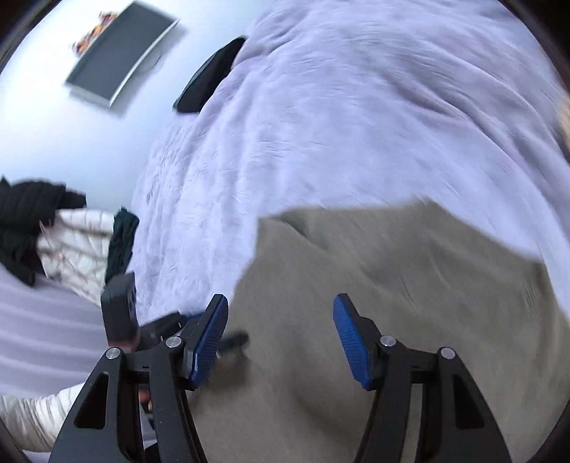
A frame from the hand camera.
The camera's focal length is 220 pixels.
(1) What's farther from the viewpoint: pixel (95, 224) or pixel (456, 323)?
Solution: That's pixel (95, 224).
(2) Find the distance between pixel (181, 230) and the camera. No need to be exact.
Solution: About 38 centimetres from the camera.
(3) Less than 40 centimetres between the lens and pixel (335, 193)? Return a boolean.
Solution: True
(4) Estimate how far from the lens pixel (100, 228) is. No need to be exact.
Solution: The camera is 74 centimetres from pixel (100, 228).
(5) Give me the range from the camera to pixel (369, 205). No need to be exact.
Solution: Pixel (369, 205) sits about 18 centimetres away.
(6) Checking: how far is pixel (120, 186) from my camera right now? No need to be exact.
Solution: Somewhere near 106 centimetres.
